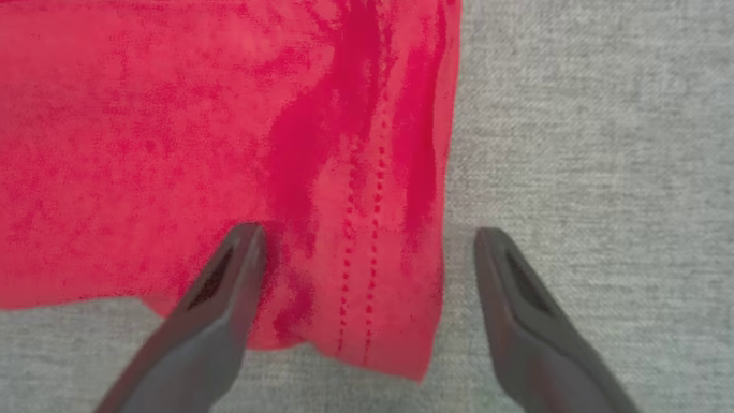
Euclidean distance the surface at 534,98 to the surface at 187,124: 3.0 inches
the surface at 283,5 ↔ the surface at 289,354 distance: 3.0 inches
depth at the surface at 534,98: 4.5 inches
